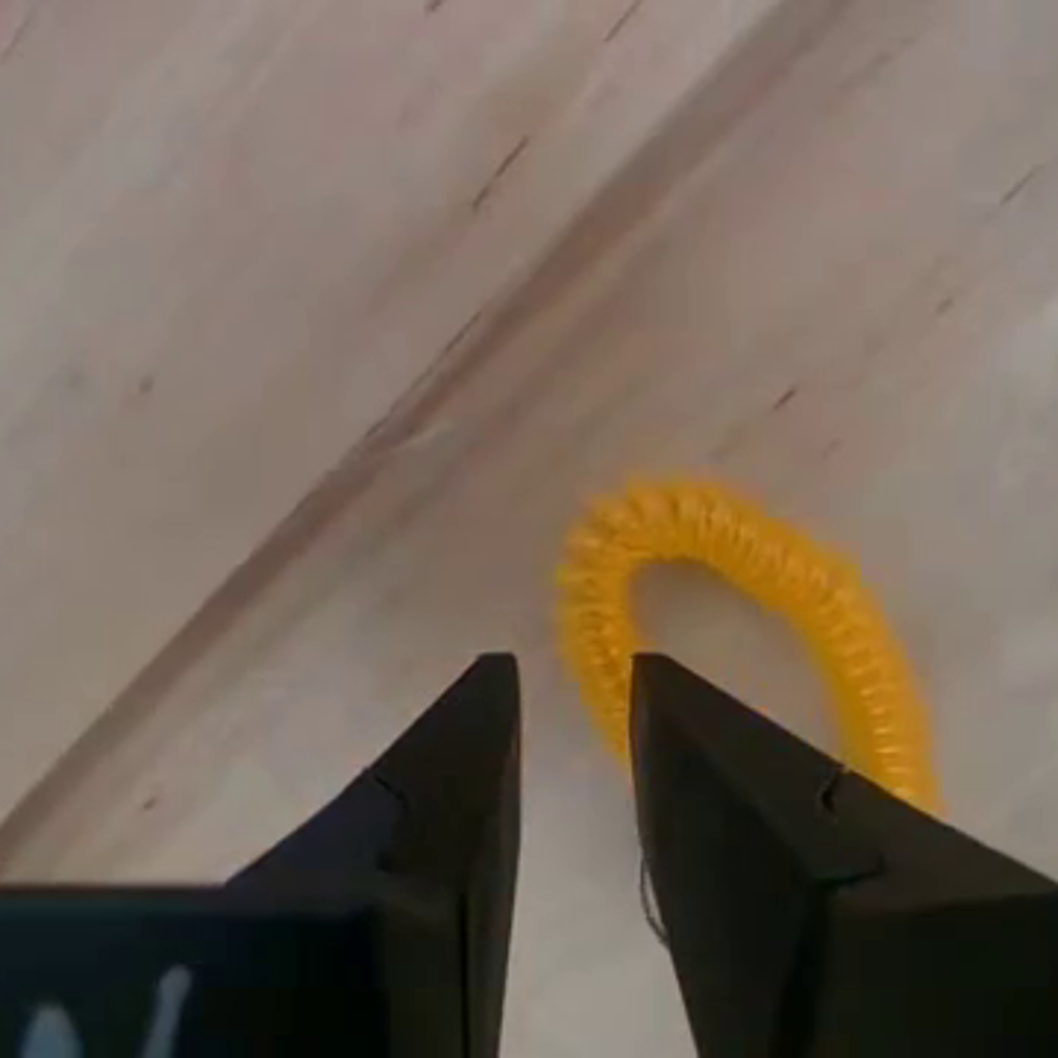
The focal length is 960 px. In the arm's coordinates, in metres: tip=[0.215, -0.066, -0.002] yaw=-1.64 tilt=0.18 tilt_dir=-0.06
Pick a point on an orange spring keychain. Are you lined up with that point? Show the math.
Orange spring keychain: at (750, 636)
Going straight down, the gripper lands at: (573, 672)
Error right in the picture ≈ 0.023 m
Error up in the picture ≈ 0.004 m
Picture right, in the arm's axes = (cos(yaw), sin(yaw)) = (cos(-1.64), sin(-1.64)) = (-0.069, -0.998)
Picture up, in the arm's axes = (-sin(yaw), cos(yaw)) = (0.998, -0.069)
Move = error right × picture right + error up × picture up = 0.023 × (-0.069, -0.998) + 0.004 × (0.998, -0.069) = (0.002, -0.023) m
New position = tip + move = (0.215, -0.066) + (0.002, -0.023) = (0.217, -0.089) m
Distance to move = √(0.002² + (-0.023)²) = 0.023 m
Lined up (within 0.02 m)? 0.023 ≥ 0.02, so no
